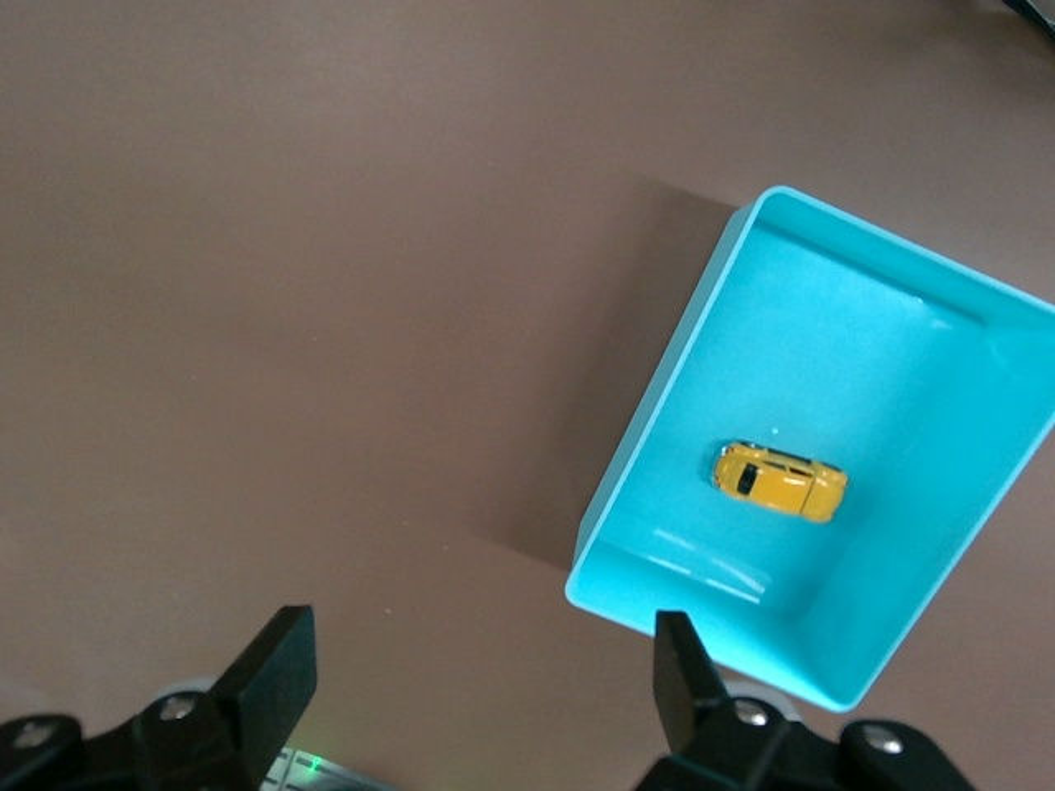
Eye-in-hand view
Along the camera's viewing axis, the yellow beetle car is 50 centimeters out.
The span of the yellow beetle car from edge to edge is 5 centimeters.
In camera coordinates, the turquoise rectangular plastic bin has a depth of 51 centimeters.
